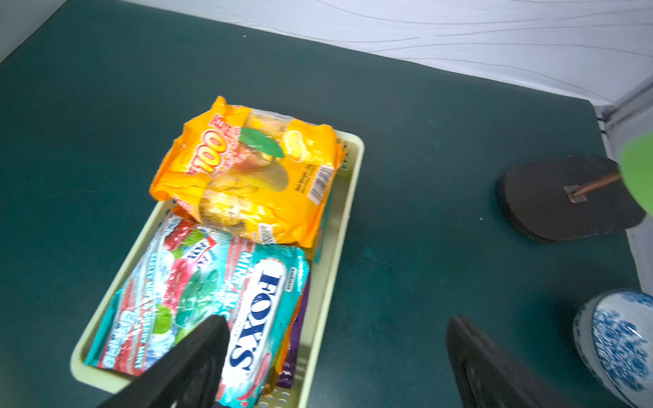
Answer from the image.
In the gripper's camera frame, the direction toward the basket at (110, 380) is down.
Right now, the yellow bag at (250, 165) is 19.5 centimeters from the gripper tips.
The distance separating the blue-and-white bowl at (602, 340) from the fingertips is 35.5 centimeters.
The lateral move that lines the hand up with the basket at (110, 380) is 19.5 centimeters to the left.
